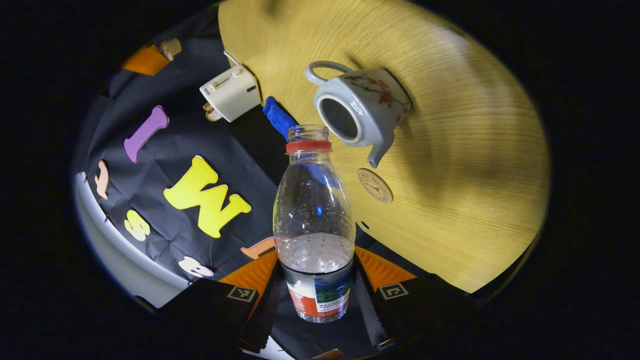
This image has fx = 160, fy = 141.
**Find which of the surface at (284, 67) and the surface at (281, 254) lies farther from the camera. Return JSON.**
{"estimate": "surface at (284, 67)"}

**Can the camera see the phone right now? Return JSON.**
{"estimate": false}

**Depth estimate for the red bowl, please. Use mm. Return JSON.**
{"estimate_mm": null}

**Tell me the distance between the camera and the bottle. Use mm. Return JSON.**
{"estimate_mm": 88}

